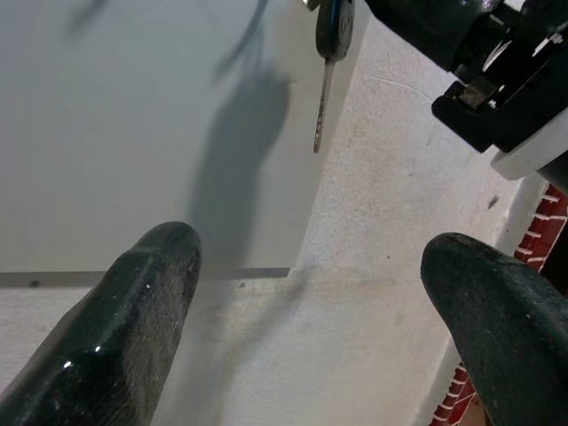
Given pixel column 385, row 108 and pixel column 347, row 265, return the one closer to the camera.
Pixel column 385, row 108 is nearer.
What is the depth separation between pixel column 363, row 191 and pixel column 485, row 198, the farther of the two?
The gap is 9 cm.
Do you think pixel column 497, row 374 or pixel column 151, row 14 is closer to the camera?
Pixel column 497, row 374 is closest.
how far between pixel column 151, row 14 and pixel column 363, row 191
I'd say 18 cm.
